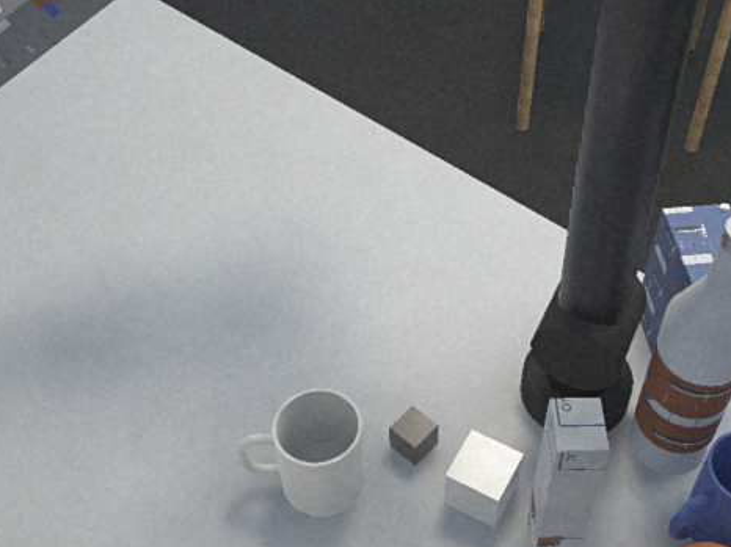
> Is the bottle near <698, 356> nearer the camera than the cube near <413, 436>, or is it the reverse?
The bottle.
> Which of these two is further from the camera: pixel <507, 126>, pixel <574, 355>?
Pixel <507, 126>.
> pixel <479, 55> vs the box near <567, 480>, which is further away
Pixel <479, 55>.
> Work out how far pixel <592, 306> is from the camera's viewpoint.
82.2 cm.
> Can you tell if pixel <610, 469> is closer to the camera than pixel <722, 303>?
Nope.
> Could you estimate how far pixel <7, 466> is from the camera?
95.2 cm.
